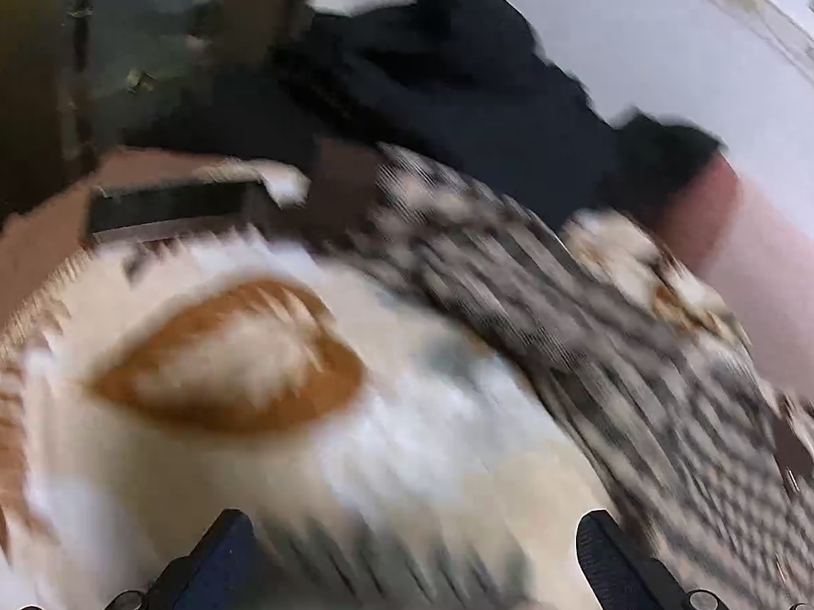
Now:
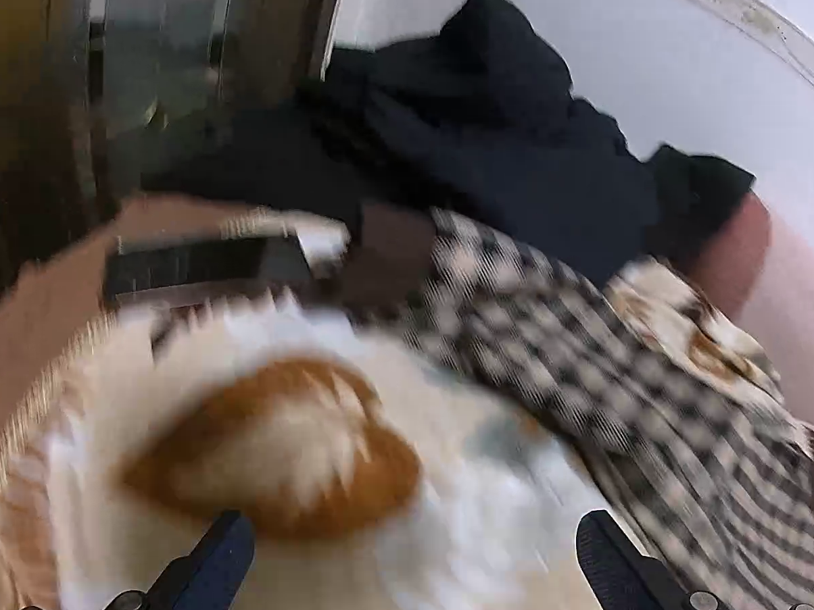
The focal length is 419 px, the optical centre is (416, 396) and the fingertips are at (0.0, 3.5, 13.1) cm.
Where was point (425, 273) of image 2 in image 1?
[372, 200]
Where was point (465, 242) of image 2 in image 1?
[414, 173]
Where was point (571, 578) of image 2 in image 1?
[513, 484]
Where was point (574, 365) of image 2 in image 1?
[520, 291]
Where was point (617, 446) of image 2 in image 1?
[561, 364]
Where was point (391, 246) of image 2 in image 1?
[342, 176]
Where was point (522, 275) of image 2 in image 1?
[470, 206]
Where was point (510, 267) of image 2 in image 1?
[458, 199]
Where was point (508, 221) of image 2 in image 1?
[464, 165]
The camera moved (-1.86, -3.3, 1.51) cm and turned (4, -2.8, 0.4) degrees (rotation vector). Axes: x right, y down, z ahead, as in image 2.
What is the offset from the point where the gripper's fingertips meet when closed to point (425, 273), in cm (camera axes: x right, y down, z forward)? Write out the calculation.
Same point in image 1: (372, 200)
Lens distortion: too large to triangulate
Depth ≈ 22.2 cm
Right of the camera ≈ 0.5 cm
Down from the camera ≈ -6.7 cm
From the fingertips = (right, down, depth) − fingertips = (0.5, -6.7, 22.2) − (0.0, 3.5, 13.1) = (0.5, -10.2, 9.1) cm
Between the fingers? no
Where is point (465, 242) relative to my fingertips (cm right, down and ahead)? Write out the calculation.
Same point in image 1: (414, 173)
Lens distortion: too large to triangulate
Depth ≈ 22.1 cm
Right of the camera ≈ 2.8 cm
Down from the camera ≈ -8.6 cm
From the fingertips = (right, down, depth) − fingertips = (2.8, -8.6, 22.1) − (0.0, 3.5, 13.1) = (2.8, -12.1, 9.0) cm
Between the fingers? no
